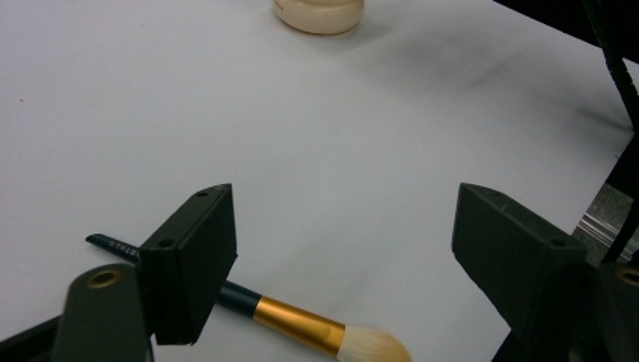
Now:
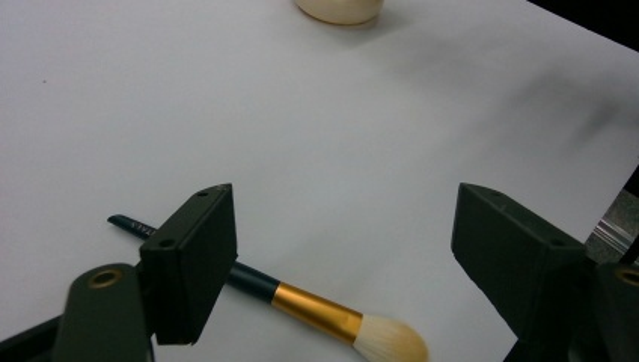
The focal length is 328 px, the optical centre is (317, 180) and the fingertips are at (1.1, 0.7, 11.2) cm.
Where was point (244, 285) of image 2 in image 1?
[226, 301]
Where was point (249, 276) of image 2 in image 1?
[230, 292]
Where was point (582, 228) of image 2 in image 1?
[568, 222]
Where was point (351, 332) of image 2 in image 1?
[335, 344]
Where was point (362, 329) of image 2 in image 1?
[344, 341]
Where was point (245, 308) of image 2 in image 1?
[226, 324]
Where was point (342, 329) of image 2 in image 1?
[326, 342]
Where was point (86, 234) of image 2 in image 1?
[65, 253]
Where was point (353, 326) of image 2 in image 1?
[336, 338]
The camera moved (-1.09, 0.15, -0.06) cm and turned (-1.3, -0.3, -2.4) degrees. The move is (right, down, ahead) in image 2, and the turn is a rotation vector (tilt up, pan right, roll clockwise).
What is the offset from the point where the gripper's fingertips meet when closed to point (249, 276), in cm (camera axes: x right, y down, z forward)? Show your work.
Same point in image 1: (230, 292)
Lens distortion: small
Without the rotation = (230, 292) rotated by (1.3, 0.3, 2.4) degrees = (228, 280)
Disparity in x = 228 - 249 = -21 px
Pixels from centre = 228 - 317 = -89 px
Depth = (focal length * move right - pixels from centre * move ahead) / disparity = (328 * (-1.09) - (-89) * (-0.06)) / (-21) = (-357.52 - 5.34) / (-21) = -362.86 / (-21) = 17.3 cm
Right of the camera = (x - centre x) * depth / focal length = (249 - 317) * 17.3 / 328 = -3.6 cm
Down from the camera = (y - centre y) * depth / focal length = (276 - 180) * 17.3 / 328 = 5.1 cm
Offset = (right, down, depth) - fingertips = (-3.6, 5.1, 17.3) - (1.1, 0.7, 11.2) = (-4.7, 4.4, 6.1) cm
Would the fingertips close on that exact spot? no
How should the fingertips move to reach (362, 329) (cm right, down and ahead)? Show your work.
Same point in image 1: (344, 341)
Lens distortion: small
Without the rotation = (344, 341) rotated by (1.3, 0.3, 2.4) degrees = (339, 333)
Disparity in x = 339 - 362 = -23 px
Pixels from centre = 339 - 317 = 22 px
Depth = (focal length * move right - pixels from centre * move ahead) / disparity = (328 * (-1.09) - 22 * (-0.06)) / (-23) = (-357.52 - (-1.32)) / (-23) = -356.2 / (-23) = 15.5 cm
Right of the camera = (x - centre x) * depth / focal length = (362 - 317) * 15.5 / 328 = 2.1 cm
Down from the camera = (y - centre y) * depth / focal length = (329 - 180) * 15.5 / 328 = 7.0 cm
Offset = (right, down, depth) - fingertips = (2.1, 7.0, 15.5) - (1.1, 0.7, 11.2) = (1.0, 6.3, 4.3) cm
Would the fingertips close on that exact spot? no
